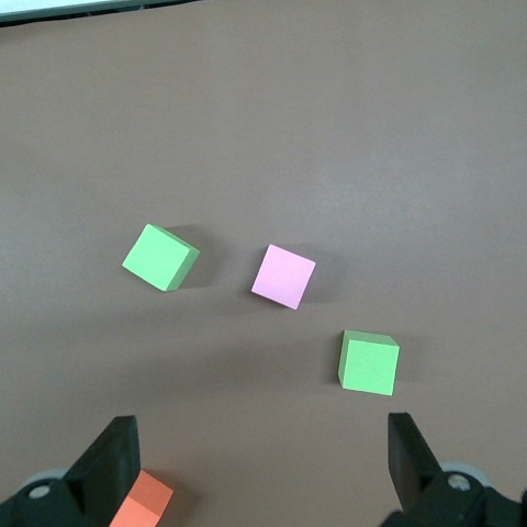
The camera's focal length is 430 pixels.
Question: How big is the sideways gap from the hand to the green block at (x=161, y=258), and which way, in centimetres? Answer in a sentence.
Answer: Relative to the jaws, the side-to-side position of the green block at (x=161, y=258) is 14.0 cm left.

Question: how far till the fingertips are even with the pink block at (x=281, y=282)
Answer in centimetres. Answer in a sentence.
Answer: Counting only the direction the gripper points, the pink block at (x=281, y=282) is ahead of the jaw tips by 33.7 cm.

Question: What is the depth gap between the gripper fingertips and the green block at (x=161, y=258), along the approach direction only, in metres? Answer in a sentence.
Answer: The approach-axis offset between the TCP and the green block at (x=161, y=258) is 0.344 m.

